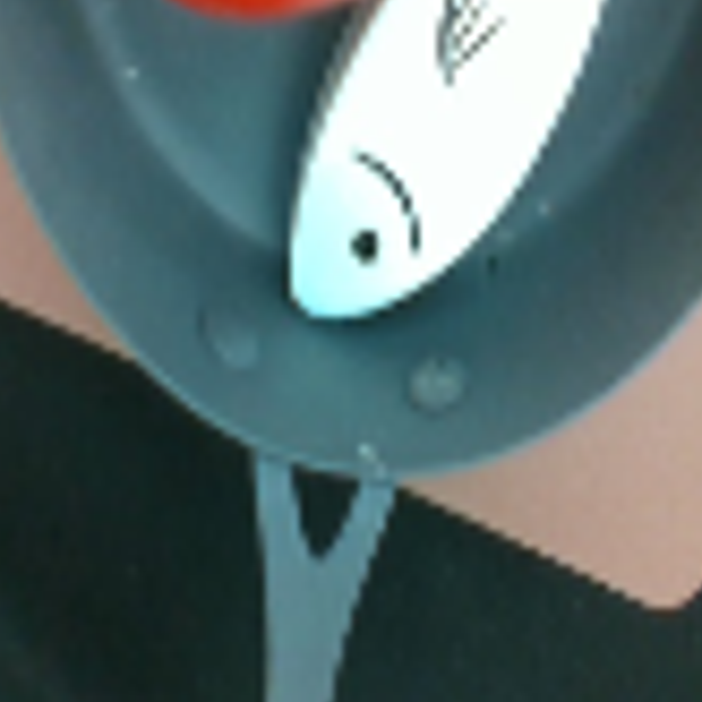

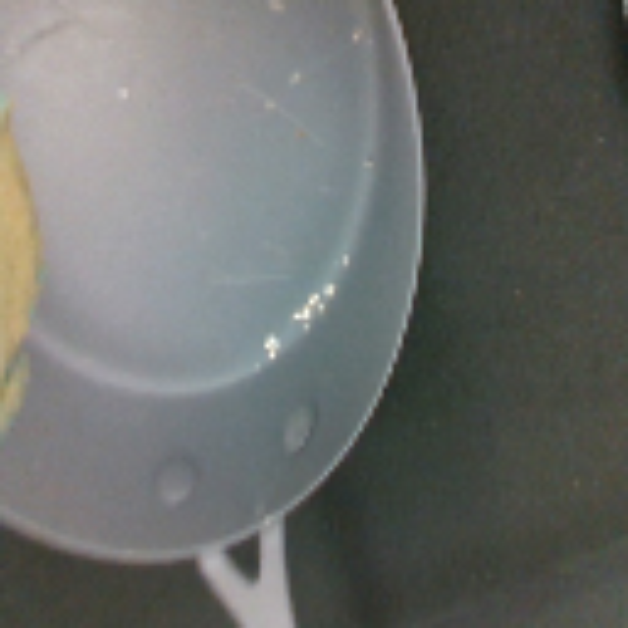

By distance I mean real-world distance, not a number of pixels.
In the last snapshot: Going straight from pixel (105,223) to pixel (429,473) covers 11.3 centimeters.
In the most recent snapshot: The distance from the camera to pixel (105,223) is 15.5 centimeters.
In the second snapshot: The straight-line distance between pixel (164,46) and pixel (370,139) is 5.2 centimeters.
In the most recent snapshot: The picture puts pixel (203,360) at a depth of 16.4 centimeters.
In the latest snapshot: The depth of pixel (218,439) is 15.9 centimeters.
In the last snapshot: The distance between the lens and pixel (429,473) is 19.3 centimeters.
